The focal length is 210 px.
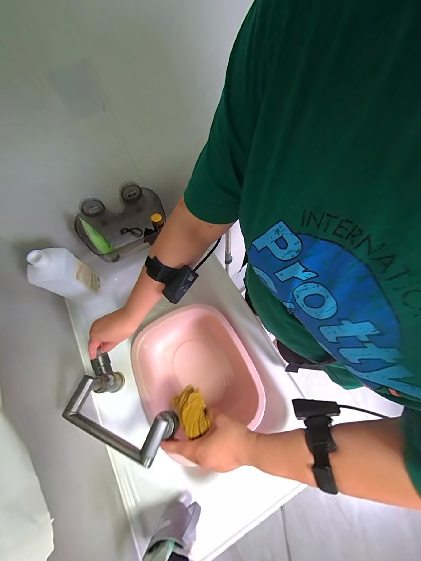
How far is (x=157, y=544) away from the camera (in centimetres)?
35.0

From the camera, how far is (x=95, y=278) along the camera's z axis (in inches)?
23.45

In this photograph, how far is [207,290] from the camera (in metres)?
0.65

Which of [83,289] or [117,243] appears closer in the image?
[83,289]

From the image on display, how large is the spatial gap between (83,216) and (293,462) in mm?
675

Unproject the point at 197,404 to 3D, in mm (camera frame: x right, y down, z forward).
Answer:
(-26, 252, 422)

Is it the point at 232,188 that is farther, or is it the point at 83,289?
the point at 83,289

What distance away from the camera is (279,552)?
102.9 centimetres

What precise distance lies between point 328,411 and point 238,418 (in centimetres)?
31.2

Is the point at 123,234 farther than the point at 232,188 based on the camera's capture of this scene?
Yes

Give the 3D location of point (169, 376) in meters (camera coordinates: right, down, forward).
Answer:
(-0.130, 0.307, 0.660)

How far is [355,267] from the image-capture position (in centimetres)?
18.4

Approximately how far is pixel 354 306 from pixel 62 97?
516 millimetres

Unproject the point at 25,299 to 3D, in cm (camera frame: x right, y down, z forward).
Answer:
(-43.7, 4.6, 49.2)

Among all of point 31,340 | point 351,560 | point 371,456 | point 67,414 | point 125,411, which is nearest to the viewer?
point 371,456

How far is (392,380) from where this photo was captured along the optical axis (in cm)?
19.9

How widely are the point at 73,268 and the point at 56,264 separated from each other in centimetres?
4.3

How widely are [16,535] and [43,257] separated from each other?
43.1cm

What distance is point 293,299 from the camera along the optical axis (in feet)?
0.82

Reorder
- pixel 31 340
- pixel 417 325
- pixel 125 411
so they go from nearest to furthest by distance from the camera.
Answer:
pixel 417 325 < pixel 31 340 < pixel 125 411

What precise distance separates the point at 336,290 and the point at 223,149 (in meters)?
0.20

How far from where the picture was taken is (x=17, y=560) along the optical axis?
0.15 meters

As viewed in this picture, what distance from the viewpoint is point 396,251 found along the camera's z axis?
0.16 m
